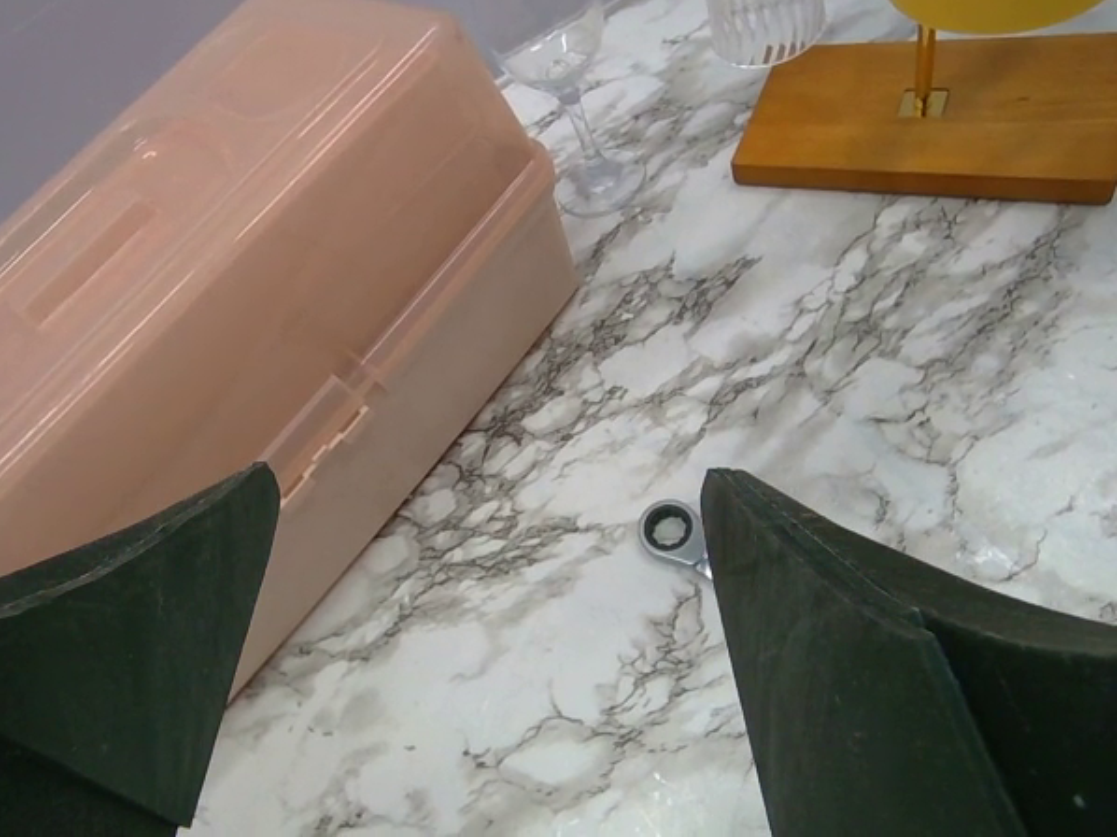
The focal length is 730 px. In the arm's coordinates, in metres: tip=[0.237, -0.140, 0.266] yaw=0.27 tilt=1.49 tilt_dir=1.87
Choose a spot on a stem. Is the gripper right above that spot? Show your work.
Stem: pixel (570, 99)
Spot straight below the gripper: (701, 722)
Offset right in the picture ~ -0.021 m
Offset up in the picture ~ 0.378 m
Picture right, in the arm's axes = (cos(yaw), sin(yaw)) = (cos(0.27), sin(0.27)) = (0.964, 0.267)
Picture up, in the arm's axes = (-sin(yaw), cos(yaw)) = (-0.267, 0.964)
Move = offset right * picture right + offset up * picture up = -0.021 * (0.964, 0.267) + 0.378 * (-0.267, 0.964) = (-0.121, 0.359) m
New position = tip + move = (0.237, -0.140) + (-0.121, 0.359) = (0.116, 0.219) m
Distance to move = sqrt((-0.121)**2 + 0.359**2) = 0.379 m
Lined up (within 0.02 m)? 0.379 >= 0.02, so no
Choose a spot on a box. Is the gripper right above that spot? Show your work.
Box: pixel (297, 266)
Spot straight below the gripper: (701, 722)
Offset right in the picture ~ -0.132 m
Offset up in the picture ~ 0.175 m
Picture right, in the arm's axes = (cos(yaw), sin(yaw)) = (cos(0.27), sin(0.27)) = (0.964, 0.267)
Picture up, in the arm's axes = (-sin(yaw), cos(yaw)) = (-0.267, 0.964)
Move = offset right * picture right + offset up * picture up = -0.132 * (0.964, 0.267) + 0.175 * (-0.267, 0.964) = (-0.174, 0.133) m
New position = tip + move = (0.237, -0.140) + (-0.174, 0.133) = (0.063, -0.007) m
Distance to move = sqrt((-0.174)**2 + 0.133**2) = 0.219 m
Lined up (within 0.02 m)? 0.219 >= 0.02, so no
